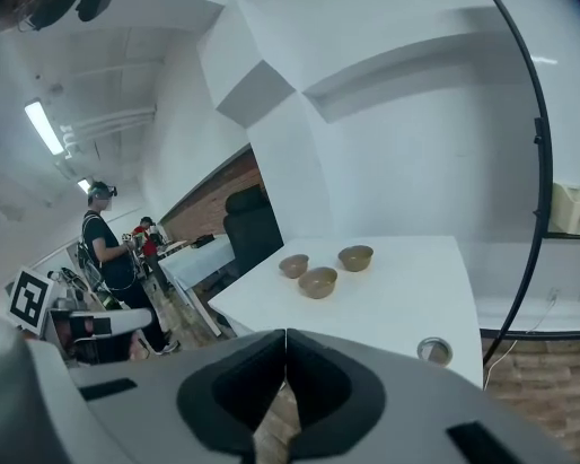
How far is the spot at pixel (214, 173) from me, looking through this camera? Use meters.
1.512 m
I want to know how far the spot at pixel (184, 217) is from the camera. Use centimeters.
269.6 cm
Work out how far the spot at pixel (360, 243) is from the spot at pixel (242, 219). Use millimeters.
869 mm
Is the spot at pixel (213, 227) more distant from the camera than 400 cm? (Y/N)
N
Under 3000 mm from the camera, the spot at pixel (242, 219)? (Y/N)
Y
